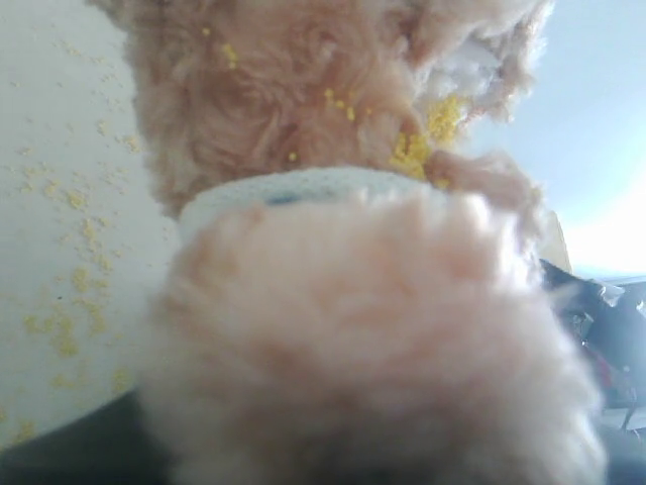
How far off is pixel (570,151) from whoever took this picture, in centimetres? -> 100.6
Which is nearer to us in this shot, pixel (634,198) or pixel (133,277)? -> pixel (133,277)
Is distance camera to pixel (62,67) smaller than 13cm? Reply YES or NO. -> NO.
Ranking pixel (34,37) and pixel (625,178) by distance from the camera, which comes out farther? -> pixel (625,178)
